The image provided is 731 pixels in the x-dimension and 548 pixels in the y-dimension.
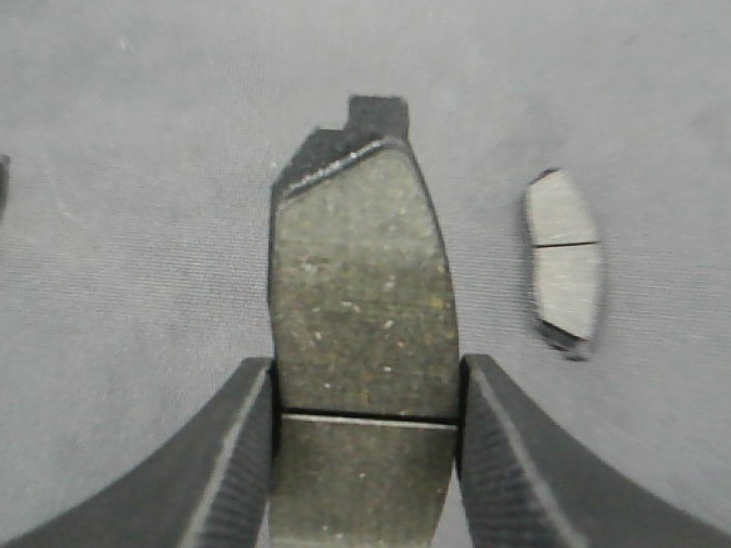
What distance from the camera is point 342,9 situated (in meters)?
0.463

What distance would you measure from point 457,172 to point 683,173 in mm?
133

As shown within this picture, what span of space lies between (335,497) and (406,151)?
65 mm

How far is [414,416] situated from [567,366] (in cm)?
23.9

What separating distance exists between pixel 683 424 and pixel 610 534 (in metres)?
0.283

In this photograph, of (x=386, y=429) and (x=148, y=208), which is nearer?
(x=386, y=429)

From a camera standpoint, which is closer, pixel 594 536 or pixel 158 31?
pixel 594 536

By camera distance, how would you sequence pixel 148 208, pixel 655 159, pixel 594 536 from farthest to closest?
pixel 148 208, pixel 655 159, pixel 594 536

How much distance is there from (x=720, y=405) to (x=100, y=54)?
0.472 metres

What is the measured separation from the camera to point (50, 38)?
19.16 inches

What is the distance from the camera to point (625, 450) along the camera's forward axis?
12.22 inches

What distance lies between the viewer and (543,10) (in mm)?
439

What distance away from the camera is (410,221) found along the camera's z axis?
110 millimetres

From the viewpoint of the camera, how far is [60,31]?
489mm

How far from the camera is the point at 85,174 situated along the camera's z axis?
42.5cm

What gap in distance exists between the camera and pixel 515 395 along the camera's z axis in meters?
0.102

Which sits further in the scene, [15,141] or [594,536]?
[15,141]

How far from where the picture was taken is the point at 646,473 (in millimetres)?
305

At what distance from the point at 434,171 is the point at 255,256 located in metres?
0.125

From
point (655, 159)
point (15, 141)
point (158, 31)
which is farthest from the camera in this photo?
point (158, 31)

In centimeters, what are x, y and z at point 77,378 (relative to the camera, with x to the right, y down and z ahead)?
(-16.6, 6.0, 36.3)

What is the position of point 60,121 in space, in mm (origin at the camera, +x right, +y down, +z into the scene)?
(-220, -111, 449)

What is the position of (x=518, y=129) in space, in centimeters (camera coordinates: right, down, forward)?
(9.9, -9.3, 39.7)
